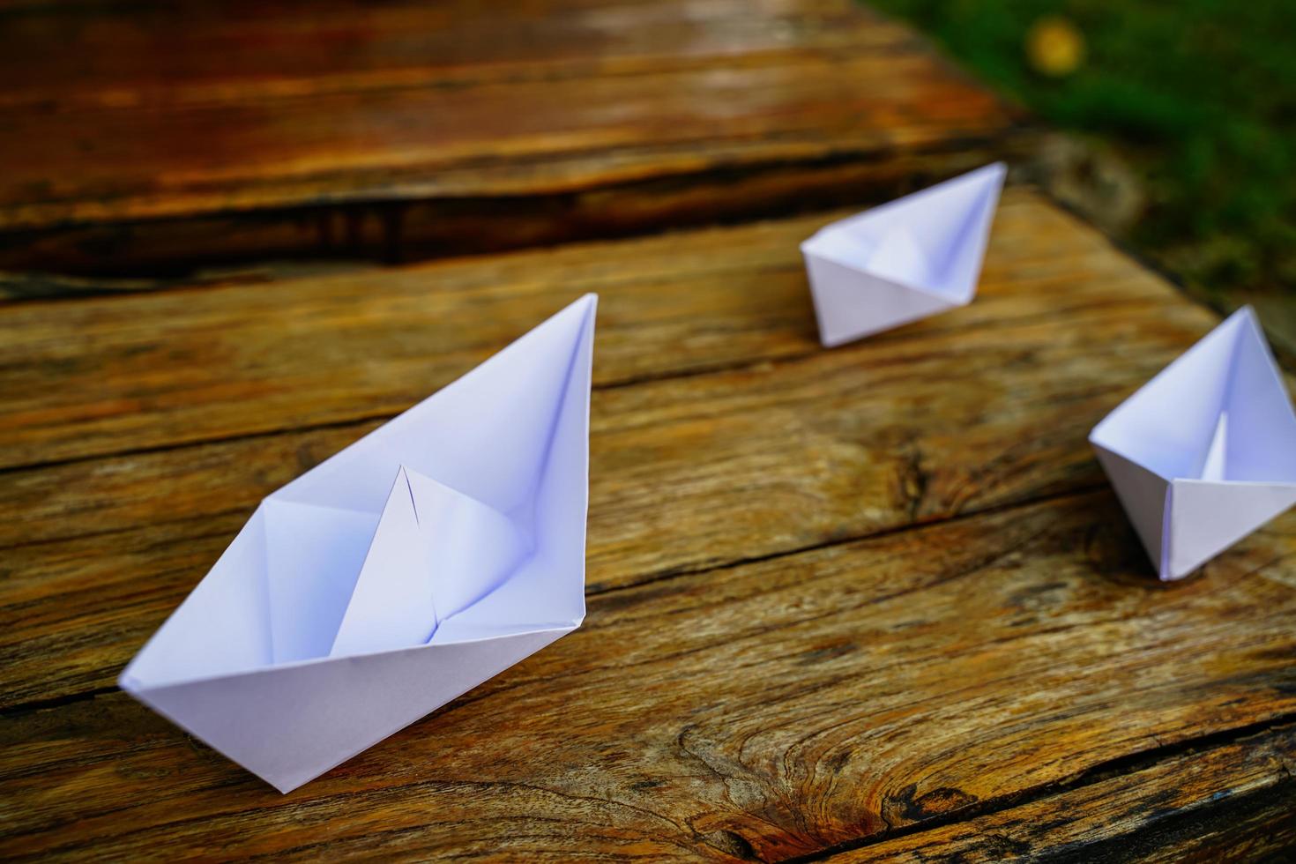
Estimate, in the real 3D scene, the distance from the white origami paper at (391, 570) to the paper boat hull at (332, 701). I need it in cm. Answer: 4.3
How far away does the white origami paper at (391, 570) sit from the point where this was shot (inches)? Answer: 13.5
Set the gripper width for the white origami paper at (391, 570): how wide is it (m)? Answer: 0.079
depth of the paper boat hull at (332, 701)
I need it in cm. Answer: 31.6
